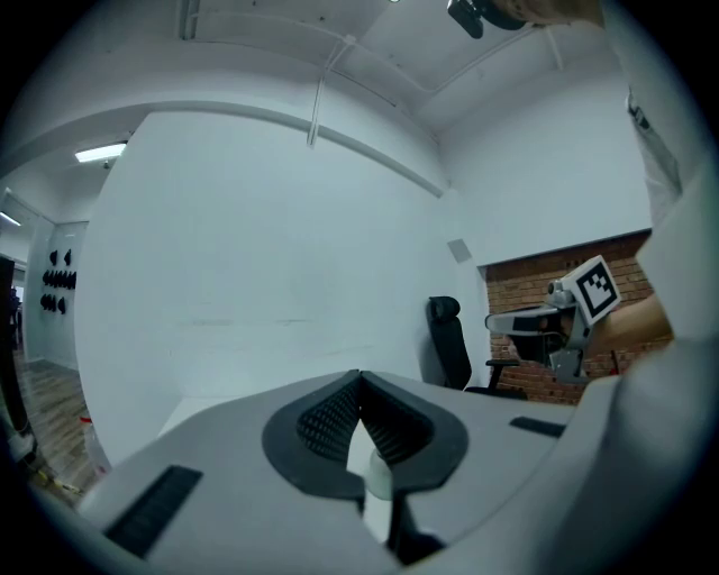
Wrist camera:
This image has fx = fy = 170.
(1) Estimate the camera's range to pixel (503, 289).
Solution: 127.7 cm.
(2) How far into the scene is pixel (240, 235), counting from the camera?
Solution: 57.8 cm.
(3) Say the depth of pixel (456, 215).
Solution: 142.0 cm.
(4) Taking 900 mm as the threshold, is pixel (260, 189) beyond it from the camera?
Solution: No.
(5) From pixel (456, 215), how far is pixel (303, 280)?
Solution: 151.8 cm.
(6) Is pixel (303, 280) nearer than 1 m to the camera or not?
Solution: Yes.
